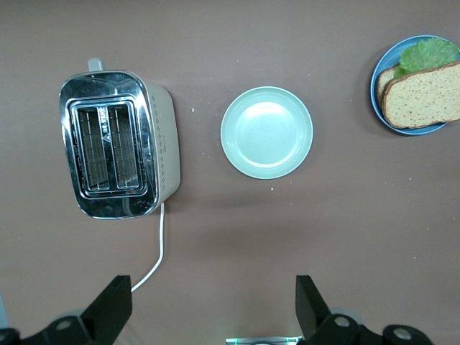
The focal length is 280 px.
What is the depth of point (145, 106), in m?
0.450
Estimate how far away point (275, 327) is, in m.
0.706
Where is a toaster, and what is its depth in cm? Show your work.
Position in the image: (118, 120)
Opposite edges: (112, 70), (130, 217)
Apparent size = √((130 − 112)² + (217 − 70)²) = 148 px
True size ≈ 24.3 cm
Depth = focal length × true size ÷ apparent size = 280 × 24.3 ÷ 148 = 46.0 cm
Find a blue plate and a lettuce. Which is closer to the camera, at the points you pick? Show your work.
Blue plate: pixel (267, 126), depth ≈ 61.5 cm
Lettuce: pixel (432, 53), depth ≈ 55.3 cm
Comparison: 55.3 < 61.5
Closer to the camera: lettuce
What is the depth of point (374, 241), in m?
0.655
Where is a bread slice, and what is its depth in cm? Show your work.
Position in the image: (422, 98)
Opposite edges: (418, 72), (428, 125)
Apparent size = √((428 − 418)² + (125 − 72)²) = 54 px
True size ≈ 10.8 cm
Depth = focal length × true size ÷ apparent size = 280 × 10.8 ÷ 54 = 56.0 cm
